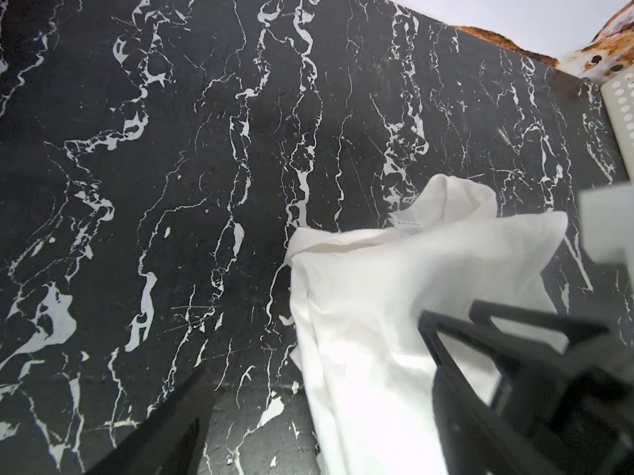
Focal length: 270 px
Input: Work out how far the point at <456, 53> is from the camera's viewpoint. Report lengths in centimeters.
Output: 35.7
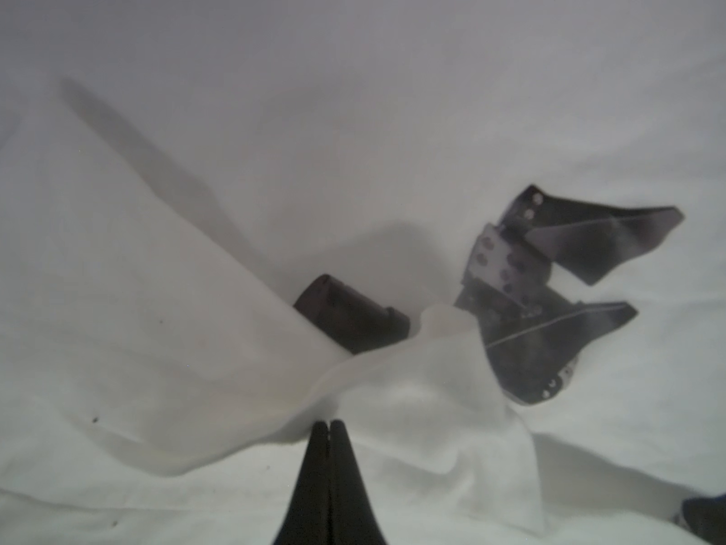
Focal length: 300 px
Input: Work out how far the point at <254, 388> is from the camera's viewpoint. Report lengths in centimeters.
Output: 9.8
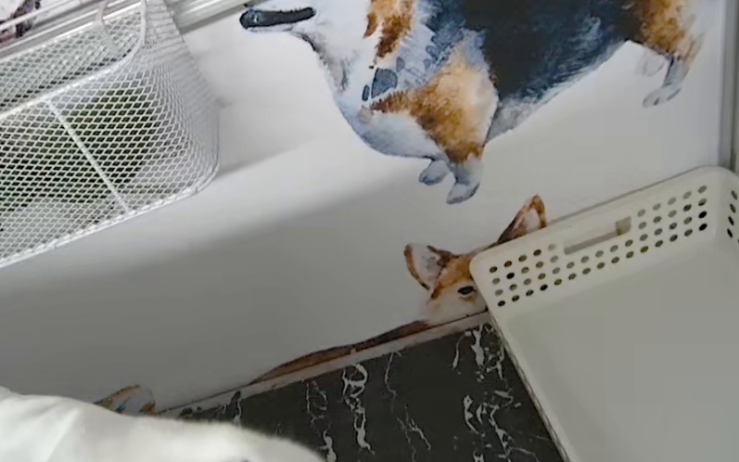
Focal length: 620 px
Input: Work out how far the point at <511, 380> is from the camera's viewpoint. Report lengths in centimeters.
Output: 63.7
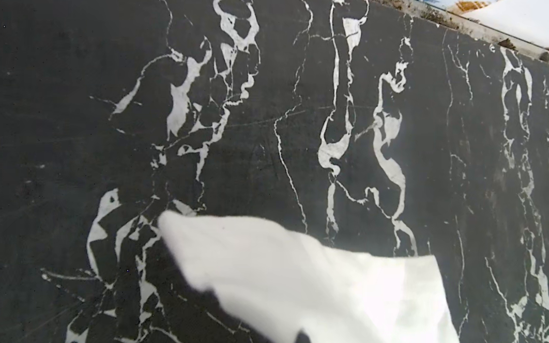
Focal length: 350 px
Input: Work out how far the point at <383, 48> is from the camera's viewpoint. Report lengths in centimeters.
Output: 22.1
